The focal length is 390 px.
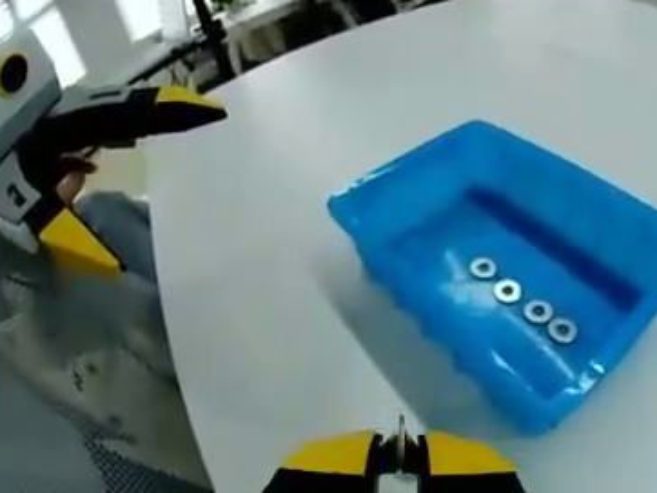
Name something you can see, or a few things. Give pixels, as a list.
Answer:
- blue rectangular plastic container (536,390)

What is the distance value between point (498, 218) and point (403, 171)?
0.071 m

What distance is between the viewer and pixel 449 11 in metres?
0.694

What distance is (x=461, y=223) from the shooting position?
0.796 ft

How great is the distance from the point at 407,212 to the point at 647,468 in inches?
8.08

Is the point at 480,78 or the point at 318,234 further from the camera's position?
the point at 480,78

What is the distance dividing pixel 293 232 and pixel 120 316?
157 millimetres

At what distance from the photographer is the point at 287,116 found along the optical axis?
47.1cm

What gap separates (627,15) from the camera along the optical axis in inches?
19.87

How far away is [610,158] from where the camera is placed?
0.243 metres

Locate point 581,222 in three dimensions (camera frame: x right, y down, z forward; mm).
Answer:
(142, -14, 183)

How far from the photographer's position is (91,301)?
0.260 meters

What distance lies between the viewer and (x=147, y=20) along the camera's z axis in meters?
3.113

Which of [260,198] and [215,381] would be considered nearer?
[215,381]

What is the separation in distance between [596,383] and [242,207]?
310 millimetres

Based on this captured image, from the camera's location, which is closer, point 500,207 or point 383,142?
point 500,207

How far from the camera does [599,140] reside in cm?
26.2

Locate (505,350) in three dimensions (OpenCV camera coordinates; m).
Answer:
(0.087, 0.053, 0.173)
